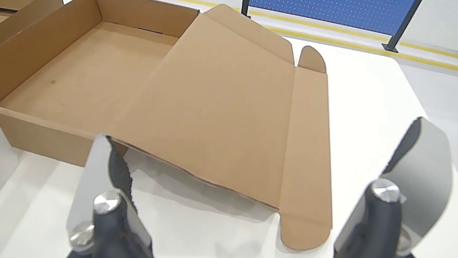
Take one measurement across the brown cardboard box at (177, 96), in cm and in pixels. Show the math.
Actual span ≈ 48.3 cm
Endpoints: (14, 36), (329, 153)
Span in pixels = sqrt((329 - 14)^2 + (153 - 36)^2) = 336 px
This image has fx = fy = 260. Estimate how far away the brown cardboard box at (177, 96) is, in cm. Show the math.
Distance from the camera = focal length * actual span / span in pixels = 260 * 48.3 / 336 = 37.4 cm
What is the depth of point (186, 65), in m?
0.363
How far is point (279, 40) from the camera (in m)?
0.514
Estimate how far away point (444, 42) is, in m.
2.423
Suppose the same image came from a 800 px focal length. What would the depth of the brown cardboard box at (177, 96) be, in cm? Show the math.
Distance from the camera = focal length * actual span / span in pixels = 800 * 48.3 / 336 = 115.0 cm
